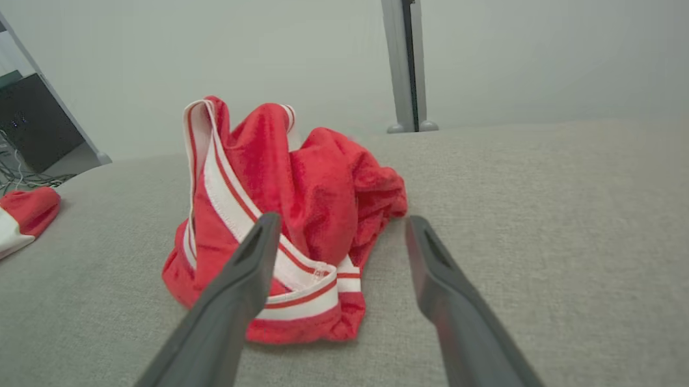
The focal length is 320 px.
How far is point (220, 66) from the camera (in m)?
0.726
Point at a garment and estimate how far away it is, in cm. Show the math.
Position in the image: (323, 183)
Opposite edges: (270, 342), (297, 150)
Span in pixels = sqrt((297 - 270)**2 + (342 - 150)**2) = 194 px
Physical span ~ 12.0 cm
Distance from the camera = focal length * physical span / span in pixels = 320 * 12.0 / 194 = 19.8 cm
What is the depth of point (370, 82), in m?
0.662
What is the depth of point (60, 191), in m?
0.539
